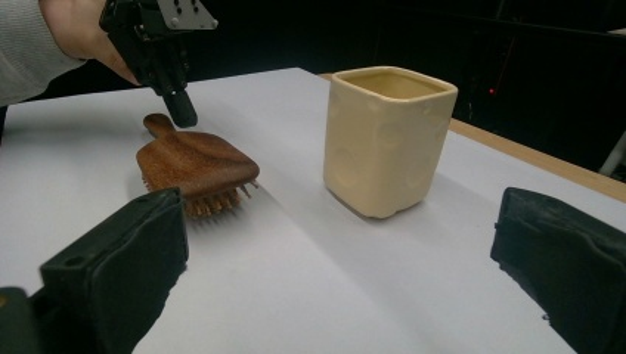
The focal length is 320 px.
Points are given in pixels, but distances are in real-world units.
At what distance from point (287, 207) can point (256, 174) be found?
0.049 m

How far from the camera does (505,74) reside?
171.9 centimetres

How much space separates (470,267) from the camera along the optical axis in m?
0.235

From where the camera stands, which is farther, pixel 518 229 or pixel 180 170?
pixel 180 170

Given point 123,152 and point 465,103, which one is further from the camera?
point 465,103

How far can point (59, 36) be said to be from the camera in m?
0.318

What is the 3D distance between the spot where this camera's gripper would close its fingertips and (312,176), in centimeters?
22.2

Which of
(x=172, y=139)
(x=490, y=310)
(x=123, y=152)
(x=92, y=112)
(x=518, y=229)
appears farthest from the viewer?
(x=92, y=112)

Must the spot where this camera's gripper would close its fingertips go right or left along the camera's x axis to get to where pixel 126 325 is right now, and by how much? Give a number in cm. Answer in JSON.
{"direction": "left", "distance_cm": 4.6}

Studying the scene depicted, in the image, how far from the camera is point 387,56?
60.58 inches

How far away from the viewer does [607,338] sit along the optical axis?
0.200 ft

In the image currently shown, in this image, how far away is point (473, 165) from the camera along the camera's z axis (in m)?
0.365

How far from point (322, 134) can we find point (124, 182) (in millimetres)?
233

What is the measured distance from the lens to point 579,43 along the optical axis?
83.3 cm

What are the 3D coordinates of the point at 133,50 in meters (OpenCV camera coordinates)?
(-0.174, -0.124, 0.311)

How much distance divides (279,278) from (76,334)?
0.172 m

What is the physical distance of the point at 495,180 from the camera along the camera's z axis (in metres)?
0.340

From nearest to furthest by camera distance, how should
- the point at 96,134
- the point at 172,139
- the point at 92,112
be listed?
the point at 172,139
the point at 96,134
the point at 92,112

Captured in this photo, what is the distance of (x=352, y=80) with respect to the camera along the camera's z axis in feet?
0.900

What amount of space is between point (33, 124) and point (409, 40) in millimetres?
1454

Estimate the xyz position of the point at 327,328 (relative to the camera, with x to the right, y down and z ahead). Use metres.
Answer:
(0.009, 0.090, 0.191)

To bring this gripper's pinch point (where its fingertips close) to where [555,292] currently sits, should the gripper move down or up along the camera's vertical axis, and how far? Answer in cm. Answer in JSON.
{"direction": "down", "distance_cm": 1.8}

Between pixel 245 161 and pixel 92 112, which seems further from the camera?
pixel 92 112

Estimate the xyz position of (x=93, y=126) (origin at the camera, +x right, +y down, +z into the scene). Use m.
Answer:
(-0.281, -0.067, 0.411)

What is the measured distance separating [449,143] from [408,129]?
213 millimetres

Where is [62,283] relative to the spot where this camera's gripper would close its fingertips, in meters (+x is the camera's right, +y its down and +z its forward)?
(-0.051, 0.010, -0.059)

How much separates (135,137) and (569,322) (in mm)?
427
